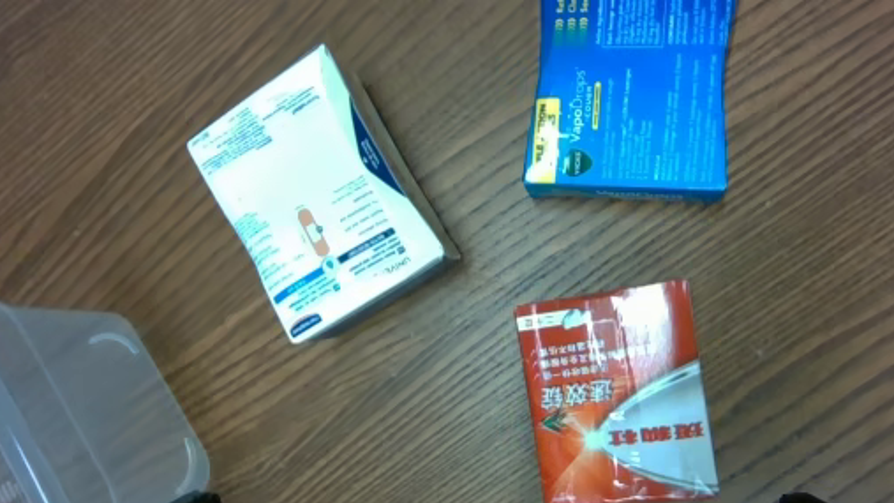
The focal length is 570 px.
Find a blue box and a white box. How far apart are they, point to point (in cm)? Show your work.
Blue box: at (626, 140), depth ≈ 23.1 cm
White box: at (305, 173), depth ≈ 25.3 cm
Gap in the image plane ≈ 13.7 cm
Depth gap = 25.3 - 23.1 = 2.2 cm
Straight-line distance = √(gap in the image plane² + depth gap²) = √(13.7² + 2.2²) = 13.9 cm
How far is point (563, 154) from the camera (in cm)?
23.7
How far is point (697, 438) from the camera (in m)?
0.226
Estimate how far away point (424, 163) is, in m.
0.280
